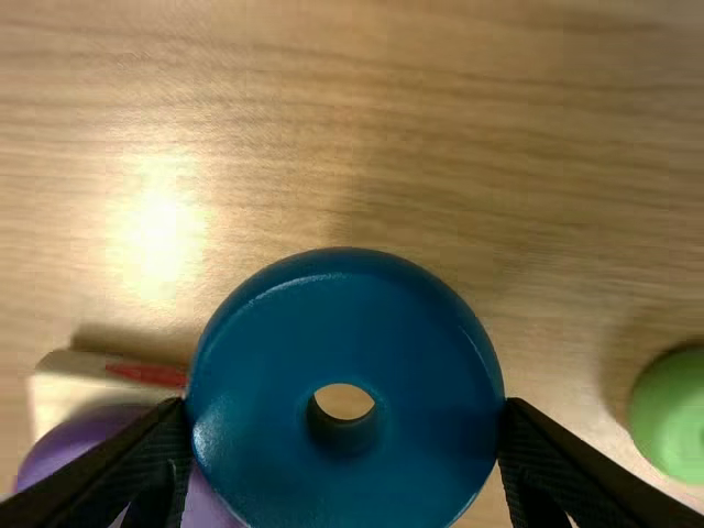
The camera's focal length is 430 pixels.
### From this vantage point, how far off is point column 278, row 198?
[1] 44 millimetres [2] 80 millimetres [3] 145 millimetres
3

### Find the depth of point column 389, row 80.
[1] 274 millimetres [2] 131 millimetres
2

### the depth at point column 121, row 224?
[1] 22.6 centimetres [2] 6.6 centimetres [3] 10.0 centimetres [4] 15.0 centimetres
4

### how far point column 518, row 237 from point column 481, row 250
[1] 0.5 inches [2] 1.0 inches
1

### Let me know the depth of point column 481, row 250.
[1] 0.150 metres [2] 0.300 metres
1

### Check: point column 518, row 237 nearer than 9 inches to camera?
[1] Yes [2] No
1

